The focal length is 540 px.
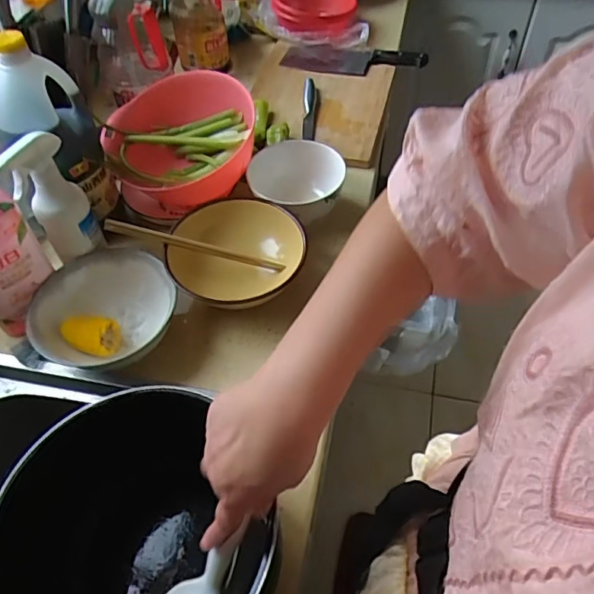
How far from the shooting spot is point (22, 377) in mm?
645

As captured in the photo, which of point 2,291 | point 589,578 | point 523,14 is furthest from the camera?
point 523,14

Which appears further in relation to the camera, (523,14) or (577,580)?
(523,14)

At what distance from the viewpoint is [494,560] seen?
23.1 cm

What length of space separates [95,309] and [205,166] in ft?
0.839

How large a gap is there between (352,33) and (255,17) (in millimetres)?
175

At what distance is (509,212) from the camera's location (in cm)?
29.0

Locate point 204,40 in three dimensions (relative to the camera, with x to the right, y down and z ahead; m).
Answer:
(-0.154, -0.424, 0.884)

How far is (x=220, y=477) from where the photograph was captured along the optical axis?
1.155ft

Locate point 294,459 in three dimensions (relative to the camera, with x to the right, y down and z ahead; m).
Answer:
(-0.002, 0.103, 0.339)

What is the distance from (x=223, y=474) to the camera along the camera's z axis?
1.149 feet

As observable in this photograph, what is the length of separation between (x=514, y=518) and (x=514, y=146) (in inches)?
7.18

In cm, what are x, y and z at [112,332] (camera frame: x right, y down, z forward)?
(-21.9, 4.2, 63.3)

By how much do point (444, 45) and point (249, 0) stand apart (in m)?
0.564

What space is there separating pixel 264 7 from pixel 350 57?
6.98 inches

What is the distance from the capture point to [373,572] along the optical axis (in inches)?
17.37

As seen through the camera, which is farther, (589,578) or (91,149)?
(91,149)

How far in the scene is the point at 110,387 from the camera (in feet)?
2.089

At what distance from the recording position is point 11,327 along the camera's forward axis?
65.6 centimetres

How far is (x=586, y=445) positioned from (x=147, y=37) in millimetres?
783

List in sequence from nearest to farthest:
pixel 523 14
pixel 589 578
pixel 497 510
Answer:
pixel 589 578, pixel 497 510, pixel 523 14

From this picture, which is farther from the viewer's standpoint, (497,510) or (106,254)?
(106,254)

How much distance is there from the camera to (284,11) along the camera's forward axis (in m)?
0.901
